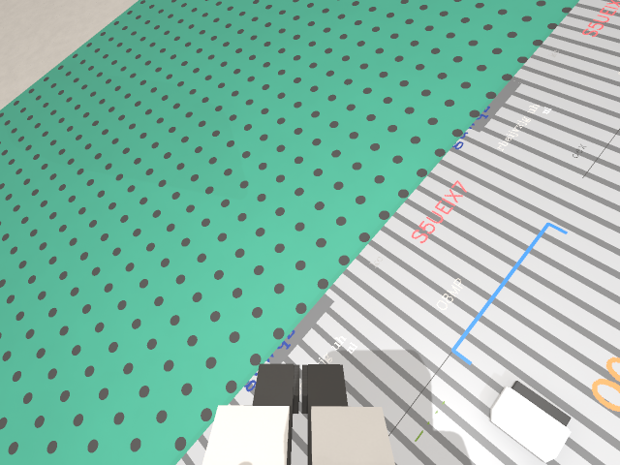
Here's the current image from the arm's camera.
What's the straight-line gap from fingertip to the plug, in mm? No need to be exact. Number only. 165
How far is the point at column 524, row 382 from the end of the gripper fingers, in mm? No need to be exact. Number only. 173
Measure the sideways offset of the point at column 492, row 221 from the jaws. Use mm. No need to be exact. 148 right
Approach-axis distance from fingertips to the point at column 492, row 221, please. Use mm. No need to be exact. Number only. 156
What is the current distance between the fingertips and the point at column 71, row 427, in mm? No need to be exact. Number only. 259
